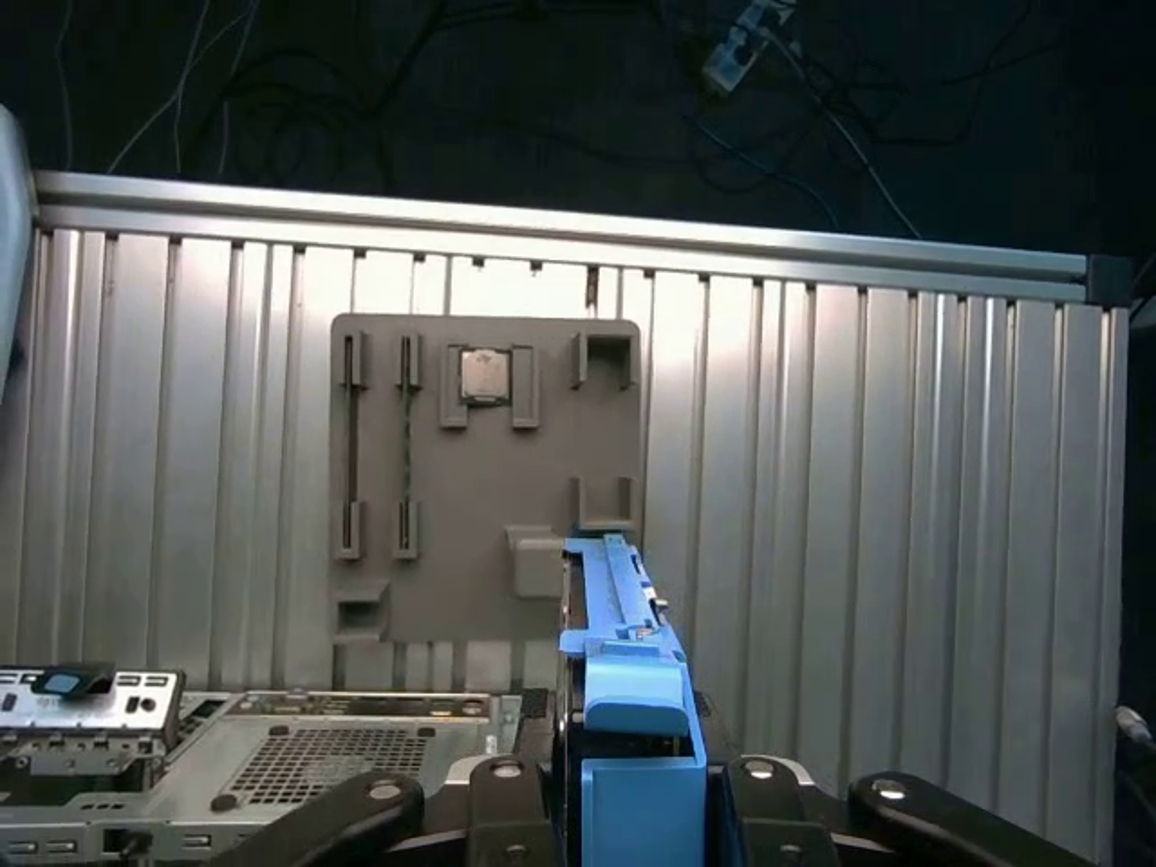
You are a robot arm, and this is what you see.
the grey parts tray how wide 0.202m
camera to the grey parts tray distance pls 0.478m
